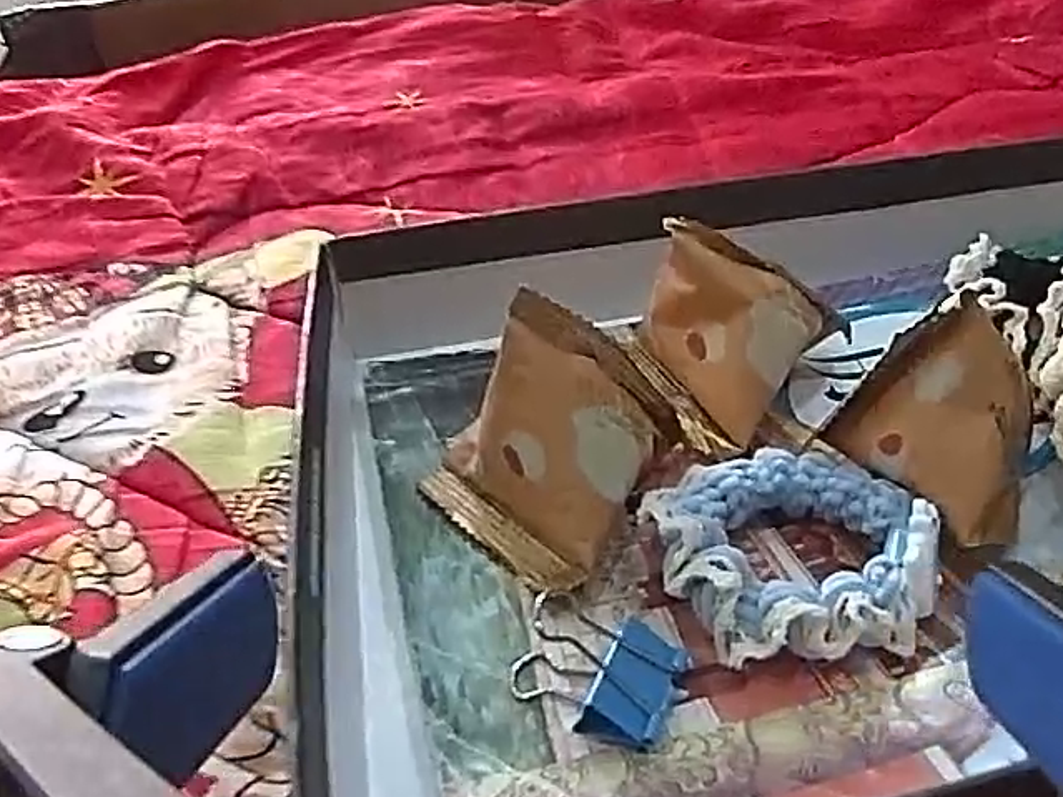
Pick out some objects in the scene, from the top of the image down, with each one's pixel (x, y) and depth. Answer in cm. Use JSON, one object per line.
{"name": "brown snack packet", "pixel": [724, 326], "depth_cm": 30.5}
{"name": "brown snack packet", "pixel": [945, 415], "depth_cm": 25.9}
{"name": "brown snack packet", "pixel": [566, 428], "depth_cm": 26.7}
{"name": "blue scrunchie", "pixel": [749, 619], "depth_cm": 24.0}
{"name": "blue binder clip", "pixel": [172, 681], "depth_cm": 11.2}
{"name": "blue binder clip", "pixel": [627, 699], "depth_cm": 22.8}

